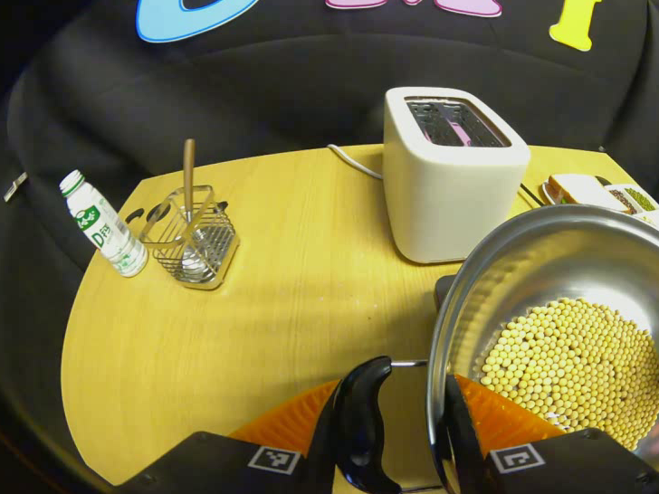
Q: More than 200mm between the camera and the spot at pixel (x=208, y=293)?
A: Yes
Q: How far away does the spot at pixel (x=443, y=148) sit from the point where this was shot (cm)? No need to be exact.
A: 22cm
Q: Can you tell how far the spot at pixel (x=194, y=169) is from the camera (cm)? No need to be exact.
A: 59cm
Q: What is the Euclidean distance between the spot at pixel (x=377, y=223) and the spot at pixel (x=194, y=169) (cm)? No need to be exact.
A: 46cm
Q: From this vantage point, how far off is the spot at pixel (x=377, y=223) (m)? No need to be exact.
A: 0.39m
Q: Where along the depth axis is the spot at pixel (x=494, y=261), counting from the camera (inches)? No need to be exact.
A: 5in
